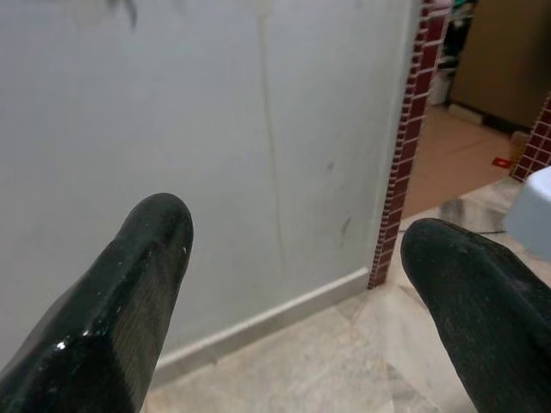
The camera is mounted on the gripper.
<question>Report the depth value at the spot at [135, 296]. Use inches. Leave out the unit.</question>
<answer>2.5</answer>
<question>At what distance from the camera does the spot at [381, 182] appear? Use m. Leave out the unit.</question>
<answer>0.844</answer>
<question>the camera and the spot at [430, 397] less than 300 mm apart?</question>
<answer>nope</answer>
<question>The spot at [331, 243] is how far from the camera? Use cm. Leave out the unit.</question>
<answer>86.6</answer>
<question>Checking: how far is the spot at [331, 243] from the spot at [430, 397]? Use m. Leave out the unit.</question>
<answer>0.435</answer>
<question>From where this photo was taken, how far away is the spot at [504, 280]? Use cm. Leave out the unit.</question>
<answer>6.7</answer>
